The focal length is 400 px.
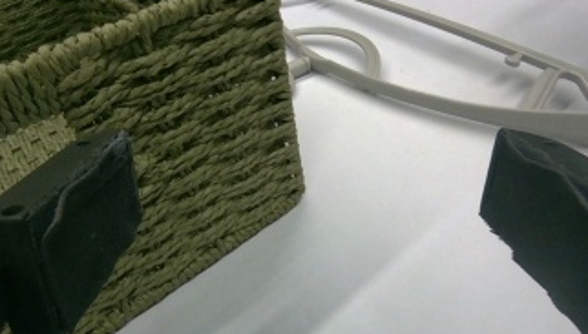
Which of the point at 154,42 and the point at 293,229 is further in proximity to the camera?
the point at 293,229

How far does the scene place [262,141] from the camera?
6.97 inches

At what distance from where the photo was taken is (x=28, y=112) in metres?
0.111

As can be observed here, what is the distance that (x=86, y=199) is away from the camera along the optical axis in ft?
0.242

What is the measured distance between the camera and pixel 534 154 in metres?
0.081

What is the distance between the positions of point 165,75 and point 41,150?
0.200m

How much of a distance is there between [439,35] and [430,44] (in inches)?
0.88

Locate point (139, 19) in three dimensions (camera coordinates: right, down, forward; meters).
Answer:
(-0.047, -0.045, 0.119)

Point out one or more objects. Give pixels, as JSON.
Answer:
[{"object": "hanger", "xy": [462, 108]}]

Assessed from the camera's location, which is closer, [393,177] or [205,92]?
[205,92]

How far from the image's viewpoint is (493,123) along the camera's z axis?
0.249 meters

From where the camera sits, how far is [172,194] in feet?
0.518

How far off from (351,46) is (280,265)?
0.239 meters

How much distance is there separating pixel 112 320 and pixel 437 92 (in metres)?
0.249

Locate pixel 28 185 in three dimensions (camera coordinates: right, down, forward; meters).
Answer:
(-0.048, 0.003, 0.070)

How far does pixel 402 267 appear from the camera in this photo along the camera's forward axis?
0.182 meters

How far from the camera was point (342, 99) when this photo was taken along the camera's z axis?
0.964ft
